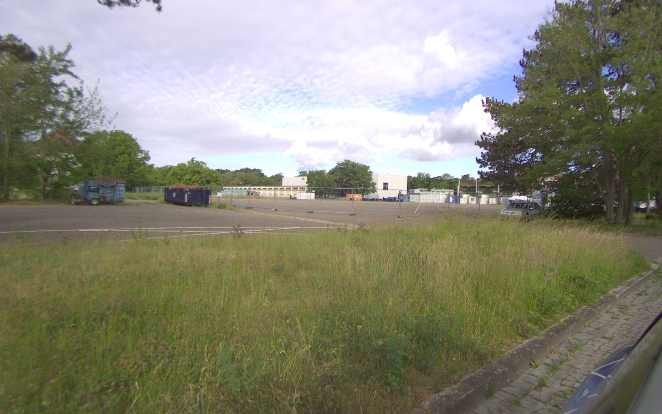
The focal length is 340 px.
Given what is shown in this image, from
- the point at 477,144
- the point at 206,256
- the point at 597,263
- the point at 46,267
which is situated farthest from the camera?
the point at 477,144

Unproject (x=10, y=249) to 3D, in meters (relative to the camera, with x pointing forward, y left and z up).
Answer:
(5.05, 4.66, -0.66)

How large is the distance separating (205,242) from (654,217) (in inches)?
1179

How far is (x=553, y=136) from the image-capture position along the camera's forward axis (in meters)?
25.8

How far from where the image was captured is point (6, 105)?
2186 centimetres

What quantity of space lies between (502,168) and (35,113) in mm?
35915

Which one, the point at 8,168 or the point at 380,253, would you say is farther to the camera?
the point at 8,168

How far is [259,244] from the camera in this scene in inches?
265

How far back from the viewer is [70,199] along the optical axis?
24013mm

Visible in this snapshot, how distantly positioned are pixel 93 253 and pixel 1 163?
78.5ft

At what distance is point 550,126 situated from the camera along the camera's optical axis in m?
22.6

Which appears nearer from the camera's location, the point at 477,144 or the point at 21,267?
the point at 21,267

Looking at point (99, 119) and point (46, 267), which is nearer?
point (46, 267)

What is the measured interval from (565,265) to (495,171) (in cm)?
2487

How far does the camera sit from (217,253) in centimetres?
595

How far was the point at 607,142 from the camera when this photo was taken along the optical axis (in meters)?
18.9

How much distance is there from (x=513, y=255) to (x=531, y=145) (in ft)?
81.4

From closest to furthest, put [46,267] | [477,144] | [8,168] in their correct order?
[46,267] < [8,168] < [477,144]

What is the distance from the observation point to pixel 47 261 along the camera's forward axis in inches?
186

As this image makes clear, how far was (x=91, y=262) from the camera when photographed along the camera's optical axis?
16.4ft

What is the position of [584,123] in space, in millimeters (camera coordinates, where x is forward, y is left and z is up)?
(21592, -16294, 4831)

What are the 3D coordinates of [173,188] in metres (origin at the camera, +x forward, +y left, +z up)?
(32.45, 14.49, 1.35)

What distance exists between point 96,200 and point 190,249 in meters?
23.3
